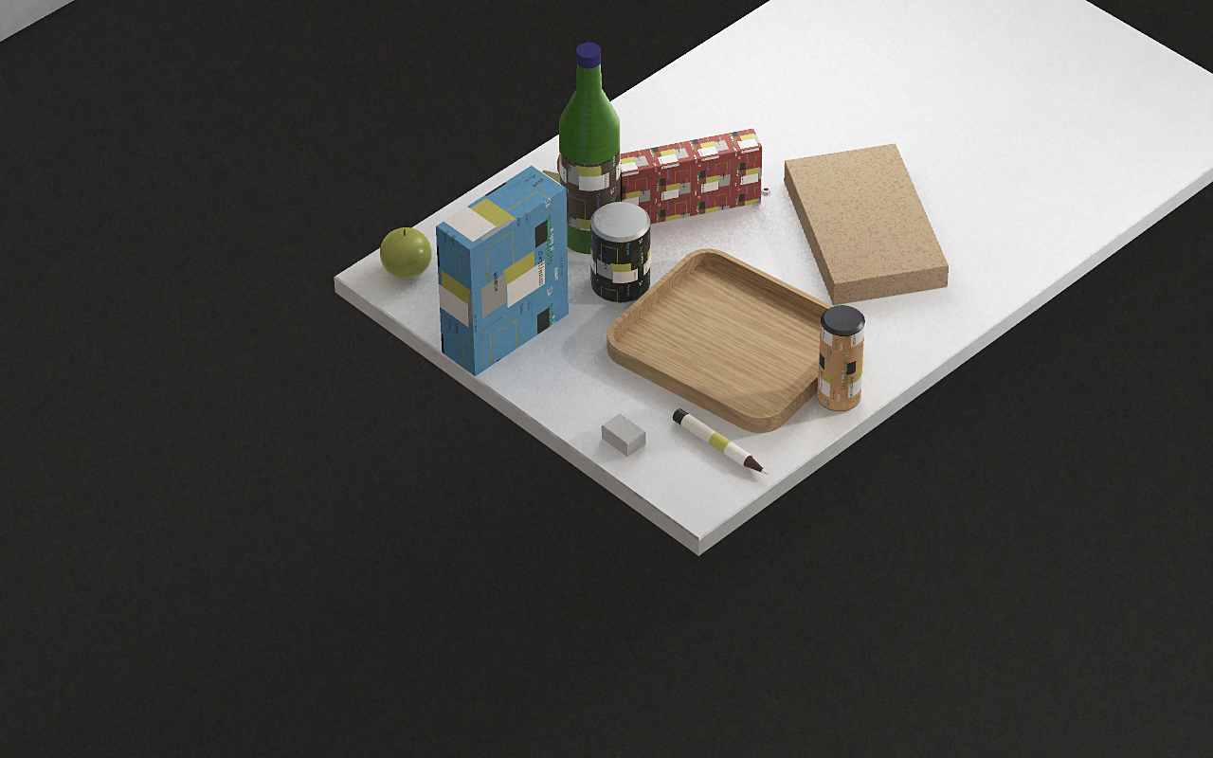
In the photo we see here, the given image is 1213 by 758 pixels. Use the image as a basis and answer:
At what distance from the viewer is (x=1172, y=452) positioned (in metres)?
5.523

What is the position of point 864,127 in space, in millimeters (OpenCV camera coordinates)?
(339, -330, 5044)

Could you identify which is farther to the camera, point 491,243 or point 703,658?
point 703,658

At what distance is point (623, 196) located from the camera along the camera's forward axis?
486.2cm

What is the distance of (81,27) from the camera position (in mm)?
6237

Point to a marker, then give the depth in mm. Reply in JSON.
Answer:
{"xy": [716, 440], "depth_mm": 4606}

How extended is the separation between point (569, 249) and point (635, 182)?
0.397ft

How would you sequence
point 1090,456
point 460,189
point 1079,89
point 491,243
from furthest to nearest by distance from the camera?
point 460,189
point 1090,456
point 1079,89
point 491,243

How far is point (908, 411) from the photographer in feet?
18.329

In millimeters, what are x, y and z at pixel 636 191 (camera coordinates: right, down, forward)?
(38, -237, 4863)

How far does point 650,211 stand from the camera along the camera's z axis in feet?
16.055

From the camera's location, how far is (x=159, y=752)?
5.129 meters

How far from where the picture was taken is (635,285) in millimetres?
4784

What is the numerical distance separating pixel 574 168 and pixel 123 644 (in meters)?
1.011

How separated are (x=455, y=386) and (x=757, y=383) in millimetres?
1021

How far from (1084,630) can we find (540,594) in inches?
29.54

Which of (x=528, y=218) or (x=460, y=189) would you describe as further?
(x=460, y=189)

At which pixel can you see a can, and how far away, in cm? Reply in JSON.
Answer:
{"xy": [620, 252], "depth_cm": 473.9}

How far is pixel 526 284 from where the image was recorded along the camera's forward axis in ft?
15.379
